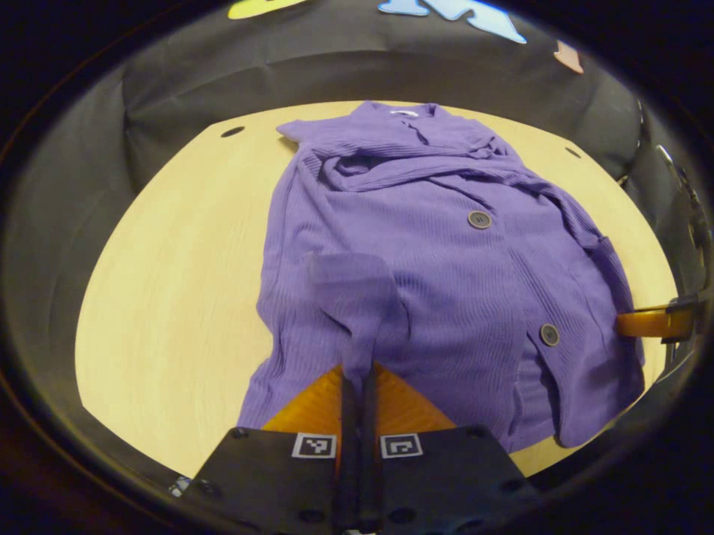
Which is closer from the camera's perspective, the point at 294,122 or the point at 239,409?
the point at 239,409

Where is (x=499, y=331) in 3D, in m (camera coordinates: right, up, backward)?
(0.102, -0.051, -0.143)

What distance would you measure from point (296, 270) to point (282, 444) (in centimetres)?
13.9

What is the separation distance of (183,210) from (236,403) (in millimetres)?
287

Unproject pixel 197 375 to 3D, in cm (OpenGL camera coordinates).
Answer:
(-13.1, -9.9, -14.3)

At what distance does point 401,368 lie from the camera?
141 mm

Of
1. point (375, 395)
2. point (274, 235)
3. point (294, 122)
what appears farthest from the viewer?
point (294, 122)

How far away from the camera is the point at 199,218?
0.246 meters

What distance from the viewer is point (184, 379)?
5.51 inches

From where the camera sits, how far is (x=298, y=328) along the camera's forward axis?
15.5 centimetres

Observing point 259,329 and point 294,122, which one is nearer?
point 259,329

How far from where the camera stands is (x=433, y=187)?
0.775 feet

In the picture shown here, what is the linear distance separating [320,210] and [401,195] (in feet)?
0.277

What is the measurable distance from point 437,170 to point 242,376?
0.970 feet

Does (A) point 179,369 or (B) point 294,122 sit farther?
(B) point 294,122

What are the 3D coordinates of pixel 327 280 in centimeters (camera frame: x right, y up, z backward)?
(-2.0, -1.0, -15.8)

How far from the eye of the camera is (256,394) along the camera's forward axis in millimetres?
127

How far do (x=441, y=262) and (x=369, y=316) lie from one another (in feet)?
0.265

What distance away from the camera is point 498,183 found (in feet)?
0.806

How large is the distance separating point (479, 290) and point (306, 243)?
14.6cm

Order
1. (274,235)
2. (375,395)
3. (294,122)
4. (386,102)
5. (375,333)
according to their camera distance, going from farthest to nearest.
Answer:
1. (386,102)
2. (294,122)
3. (274,235)
4. (375,333)
5. (375,395)

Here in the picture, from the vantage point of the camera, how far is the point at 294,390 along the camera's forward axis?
131 millimetres

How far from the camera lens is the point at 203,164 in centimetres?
33.3
